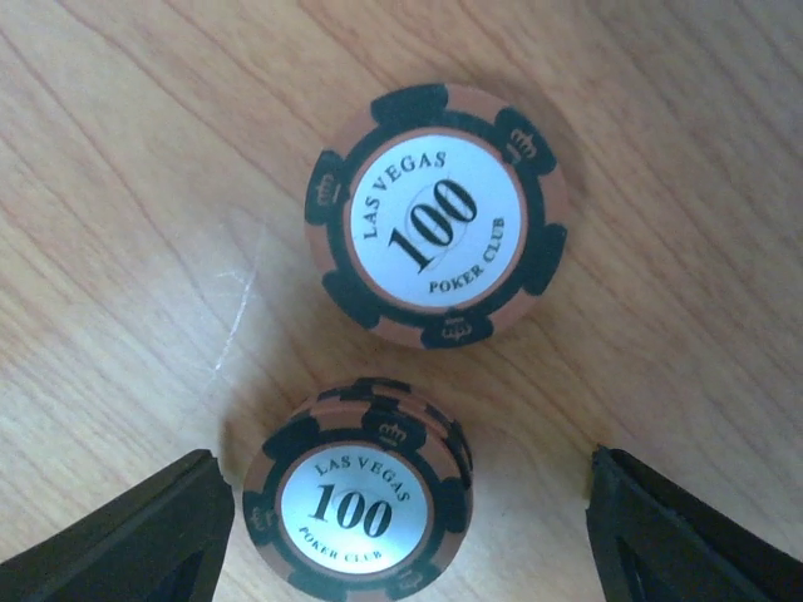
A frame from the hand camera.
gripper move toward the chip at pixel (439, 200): 0 cm to the right, 5 cm up and 0 cm forward
